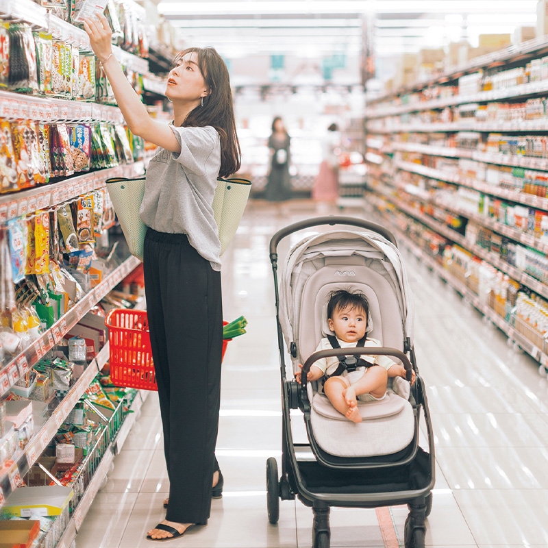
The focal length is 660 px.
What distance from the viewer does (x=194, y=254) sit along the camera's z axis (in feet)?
8.01

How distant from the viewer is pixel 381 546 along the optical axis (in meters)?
2.54

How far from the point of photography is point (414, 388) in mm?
2537

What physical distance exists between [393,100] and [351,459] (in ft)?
33.2

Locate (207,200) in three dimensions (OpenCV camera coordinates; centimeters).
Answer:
(-24, -27, 242)

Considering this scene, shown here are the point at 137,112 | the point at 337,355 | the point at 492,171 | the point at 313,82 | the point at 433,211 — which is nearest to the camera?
the point at 137,112

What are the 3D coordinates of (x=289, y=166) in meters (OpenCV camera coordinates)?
(0.34, -2.37, 14.59)

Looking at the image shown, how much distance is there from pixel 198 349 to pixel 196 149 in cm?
75

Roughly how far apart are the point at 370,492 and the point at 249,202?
13583 millimetres

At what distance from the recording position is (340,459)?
231 cm

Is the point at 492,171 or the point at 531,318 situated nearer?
the point at 531,318

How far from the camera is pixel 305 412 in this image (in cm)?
248

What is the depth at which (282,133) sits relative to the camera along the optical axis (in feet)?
45.9

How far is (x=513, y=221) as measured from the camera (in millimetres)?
5227

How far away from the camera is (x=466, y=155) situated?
6.55 m

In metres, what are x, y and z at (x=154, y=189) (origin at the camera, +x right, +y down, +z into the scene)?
(-0.43, -0.31, 2.41)

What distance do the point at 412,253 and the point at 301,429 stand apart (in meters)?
6.22

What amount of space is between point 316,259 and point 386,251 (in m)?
0.30

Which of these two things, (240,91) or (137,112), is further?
(240,91)

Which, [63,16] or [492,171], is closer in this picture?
[63,16]

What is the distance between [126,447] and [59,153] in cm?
165

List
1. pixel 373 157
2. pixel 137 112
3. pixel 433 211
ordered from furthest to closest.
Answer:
pixel 373 157, pixel 433 211, pixel 137 112

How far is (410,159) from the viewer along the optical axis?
384 inches
